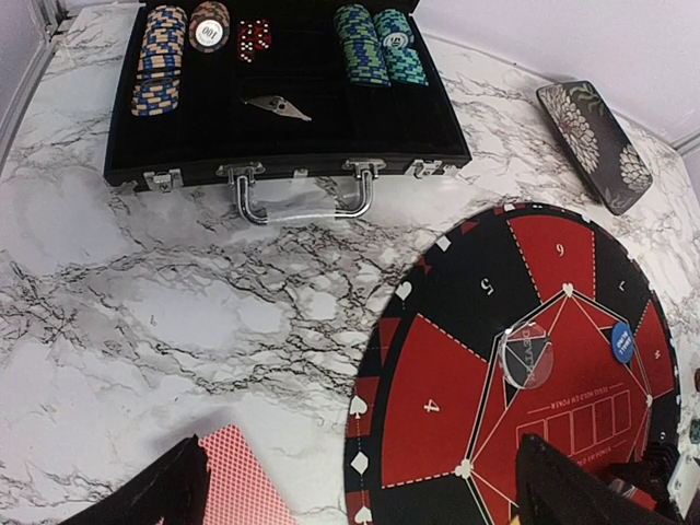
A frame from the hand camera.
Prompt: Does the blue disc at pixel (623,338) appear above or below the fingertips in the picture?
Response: above

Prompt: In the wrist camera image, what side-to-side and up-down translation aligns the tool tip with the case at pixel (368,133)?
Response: 1 centimetre right, 7 centimetres up

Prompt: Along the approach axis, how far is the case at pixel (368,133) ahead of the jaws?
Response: 25 centimetres

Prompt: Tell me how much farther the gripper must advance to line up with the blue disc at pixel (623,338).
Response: 22 centimetres

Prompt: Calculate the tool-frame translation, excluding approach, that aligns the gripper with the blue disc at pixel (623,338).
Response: 31 centimetres right and 13 centimetres down

